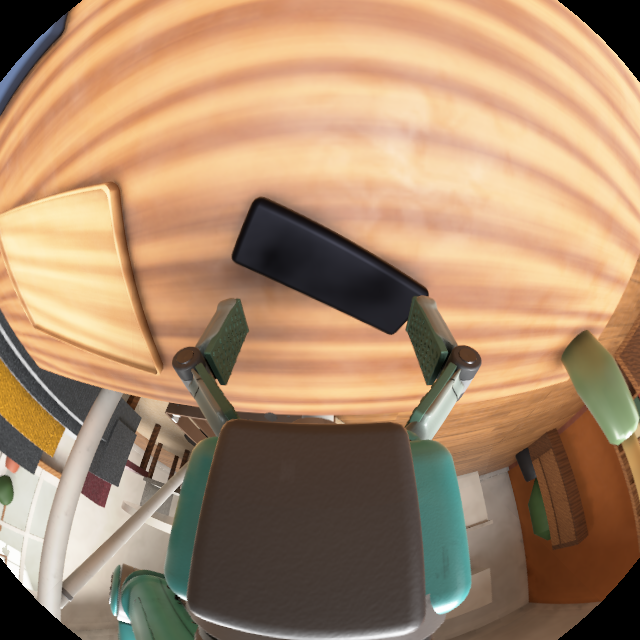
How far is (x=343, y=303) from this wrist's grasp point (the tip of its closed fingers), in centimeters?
3.6

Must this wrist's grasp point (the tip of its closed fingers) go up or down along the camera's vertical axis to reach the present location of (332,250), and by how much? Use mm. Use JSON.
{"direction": "up", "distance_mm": 39}

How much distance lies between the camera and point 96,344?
0.228 metres

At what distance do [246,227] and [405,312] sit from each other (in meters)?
0.126

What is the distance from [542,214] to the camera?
0.121 metres

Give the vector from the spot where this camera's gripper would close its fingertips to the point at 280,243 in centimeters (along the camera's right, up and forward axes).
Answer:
(-2.8, 4.3, 0.5)

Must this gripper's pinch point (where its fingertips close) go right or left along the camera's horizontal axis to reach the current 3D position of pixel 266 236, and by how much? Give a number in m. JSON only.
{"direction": "left", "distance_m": 0.036}

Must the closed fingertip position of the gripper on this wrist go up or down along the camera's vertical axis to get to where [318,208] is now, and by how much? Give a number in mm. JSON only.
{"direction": "up", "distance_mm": 66}

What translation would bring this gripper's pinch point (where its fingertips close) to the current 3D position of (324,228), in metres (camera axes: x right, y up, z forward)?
(-0.001, 0.052, 0.003)

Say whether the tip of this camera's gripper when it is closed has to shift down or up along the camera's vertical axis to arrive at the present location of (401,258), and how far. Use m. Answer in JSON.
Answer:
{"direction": "up", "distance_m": 0.040}

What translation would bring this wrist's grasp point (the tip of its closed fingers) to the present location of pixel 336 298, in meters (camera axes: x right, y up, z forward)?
(0.008, 0.011, 0.030)

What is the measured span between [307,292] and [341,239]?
1.72 inches

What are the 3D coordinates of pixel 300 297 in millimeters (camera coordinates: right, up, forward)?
(-15, 17, 183)

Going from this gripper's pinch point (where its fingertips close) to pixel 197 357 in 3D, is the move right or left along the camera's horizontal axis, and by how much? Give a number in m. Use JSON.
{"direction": "left", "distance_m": 0.056}

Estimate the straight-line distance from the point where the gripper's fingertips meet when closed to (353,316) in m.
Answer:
0.046

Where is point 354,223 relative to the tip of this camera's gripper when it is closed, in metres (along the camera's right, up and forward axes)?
(0.019, 0.058, 0.009)

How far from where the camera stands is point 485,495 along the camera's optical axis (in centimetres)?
267.5

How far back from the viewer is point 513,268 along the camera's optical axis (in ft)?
0.510

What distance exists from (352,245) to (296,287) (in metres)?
0.047

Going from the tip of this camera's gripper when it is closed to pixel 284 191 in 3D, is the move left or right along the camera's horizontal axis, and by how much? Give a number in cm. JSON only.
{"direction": "left", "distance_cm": 2.6}
